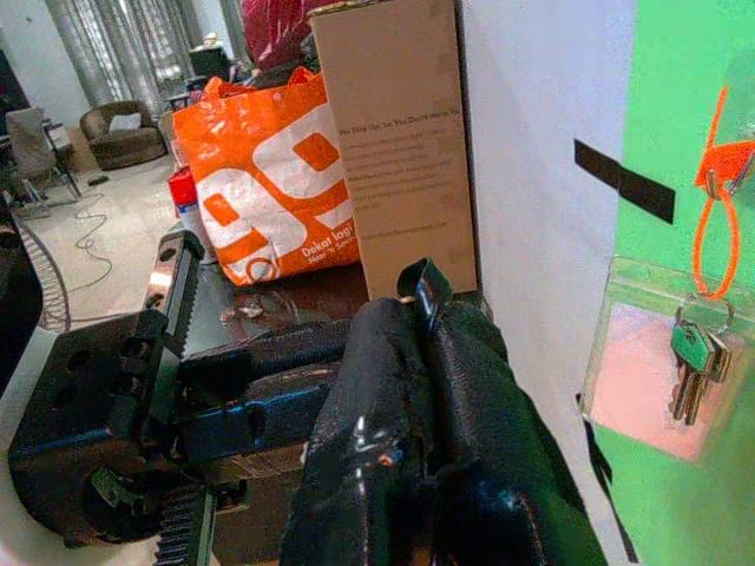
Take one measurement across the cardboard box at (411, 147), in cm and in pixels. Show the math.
Physical size ≈ 15.7 cm
Endpoints: (341, 154), (465, 142)
Size in pixels = √((465 − 341)² + (154 − 142)²) = 125 px
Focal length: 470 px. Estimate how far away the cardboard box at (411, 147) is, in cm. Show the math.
Distance from the camera = focal length × physical size ÷ size in pixels = 470 × 15.7 ÷ 125 = 59.0 cm
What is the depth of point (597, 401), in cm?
24.3
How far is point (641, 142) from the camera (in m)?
0.241
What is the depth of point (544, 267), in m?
0.410
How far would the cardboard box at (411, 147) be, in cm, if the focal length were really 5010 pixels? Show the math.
Distance from the camera = focal length × physical size ÷ size in pixels = 5010 × 15.7 ÷ 125 = 629.3 cm
